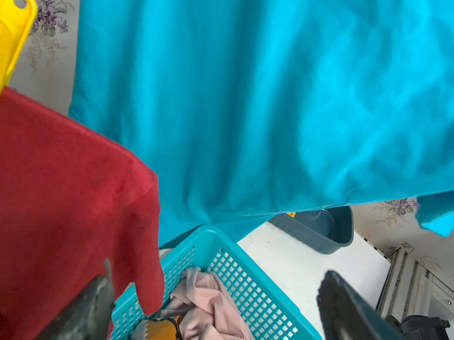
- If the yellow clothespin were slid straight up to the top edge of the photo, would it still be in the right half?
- No
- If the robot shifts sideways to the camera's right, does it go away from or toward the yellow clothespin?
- Away from
